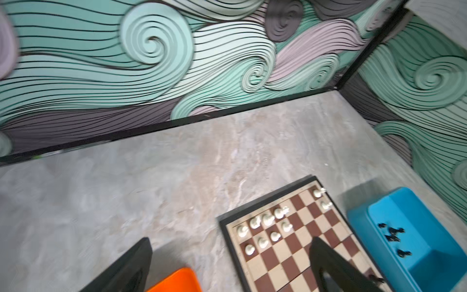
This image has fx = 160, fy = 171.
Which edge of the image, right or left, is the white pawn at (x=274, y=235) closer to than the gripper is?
right
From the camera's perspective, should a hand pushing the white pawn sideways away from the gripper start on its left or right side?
left
